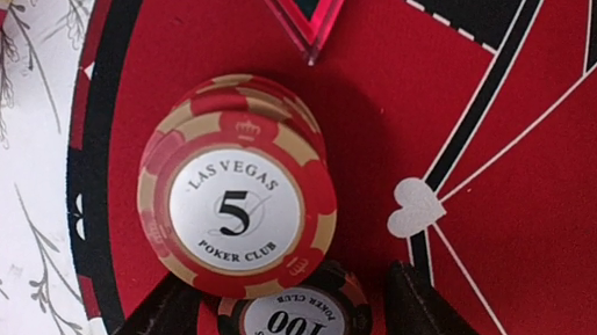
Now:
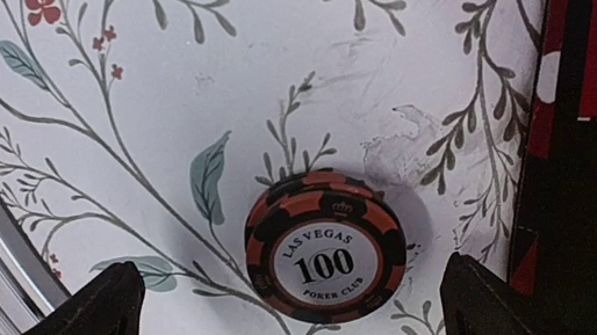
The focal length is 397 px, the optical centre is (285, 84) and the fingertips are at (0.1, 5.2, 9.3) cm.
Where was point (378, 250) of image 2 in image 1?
out of view
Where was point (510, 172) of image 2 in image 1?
out of view
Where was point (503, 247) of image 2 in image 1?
out of view
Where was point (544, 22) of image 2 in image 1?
[85, 294]
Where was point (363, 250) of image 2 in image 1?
out of view
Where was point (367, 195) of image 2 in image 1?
out of view
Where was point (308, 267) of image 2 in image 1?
out of view
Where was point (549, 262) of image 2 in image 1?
out of view
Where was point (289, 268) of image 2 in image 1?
out of view
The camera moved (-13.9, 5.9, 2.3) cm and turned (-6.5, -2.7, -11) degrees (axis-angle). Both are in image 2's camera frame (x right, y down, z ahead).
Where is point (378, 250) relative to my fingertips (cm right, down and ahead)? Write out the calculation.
Match in image 1: out of view, so can't triangulate
Depth by eye ≈ 8.9 cm
Right of the camera ≈ 2.2 cm
Down from the camera ≈ 4.1 cm
From the fingertips = (right, down, depth) − fingertips = (2.2, 4.1, 8.9) − (0.1, 5.2, 9.3) = (2.1, -1.1, -0.4) cm
If I closed now, would that point be between the fingertips? maybe
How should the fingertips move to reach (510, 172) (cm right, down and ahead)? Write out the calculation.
Match in image 1: out of view, so can't triangulate
Depth by eye ≈ 9.7 cm
Right of the camera ≈ 6.3 cm
Down from the camera ≈ 2.5 cm
From the fingertips = (right, down, depth) − fingertips = (6.3, 2.5, 9.7) − (0.1, 5.2, 9.3) = (6.2, -2.7, 0.4) cm
If I closed now, would that point be between the fingertips? no
